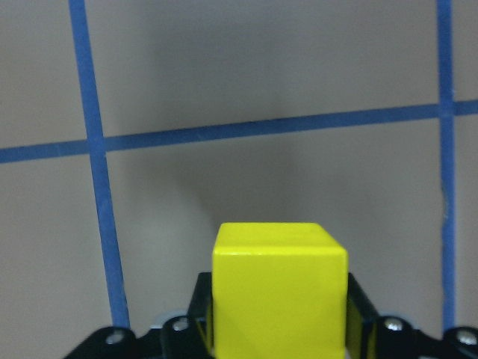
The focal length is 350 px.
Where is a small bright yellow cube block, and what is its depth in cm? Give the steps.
Location: (279, 273)
Edges: (213, 290), (346, 290)
Size in the image = 346 − 213 = 133 px
Physical size ≈ 5.1 cm
Distance = focal length × physical size / size in the image = 350 × 5.1 / 133 = 13.4 cm
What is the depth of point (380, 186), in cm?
24.9
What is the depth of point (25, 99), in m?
0.234
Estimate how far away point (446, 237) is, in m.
0.254
